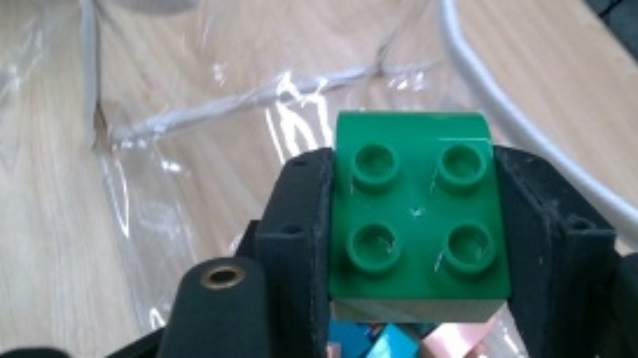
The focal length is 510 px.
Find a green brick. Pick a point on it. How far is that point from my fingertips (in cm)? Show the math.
Where the fingertips would meet: pixel (411, 182), depth ≈ 11.2 cm
Green brick: pixel (417, 242), depth ≈ 8.8 cm
Forward = object depth - fingertip depth = 8.8 - 11.2 = -2.4 cm
Right of the fingertips ≈ -0.1 cm
Down from the fingertips ≈ 0.9 cm
Distance = √(forward² + right² + down²) = √((-2.4)² + (-0.1)² + 0.9²) = 2.6 cm
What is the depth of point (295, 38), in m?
0.382
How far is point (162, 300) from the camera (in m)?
0.267
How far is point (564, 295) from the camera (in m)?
0.072
